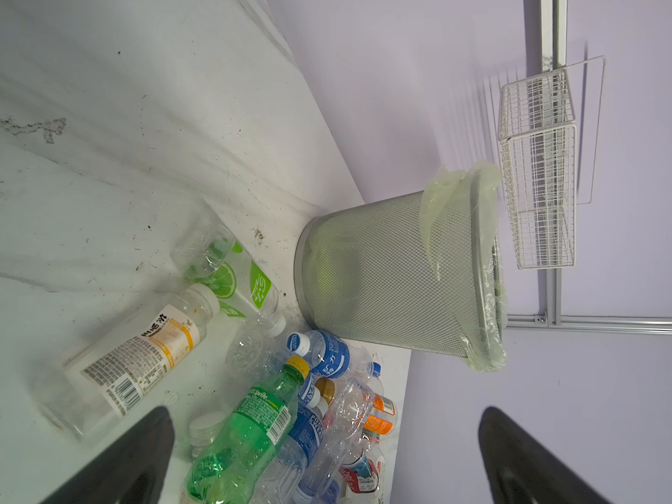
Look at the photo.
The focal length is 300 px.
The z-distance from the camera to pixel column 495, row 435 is 9 cm.
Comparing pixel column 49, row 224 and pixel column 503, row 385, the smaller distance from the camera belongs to pixel column 49, row 224.
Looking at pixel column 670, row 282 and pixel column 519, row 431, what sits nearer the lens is pixel column 519, row 431.
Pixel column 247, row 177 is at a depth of 43 cm.
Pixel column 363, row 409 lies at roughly 49 cm from the camera.
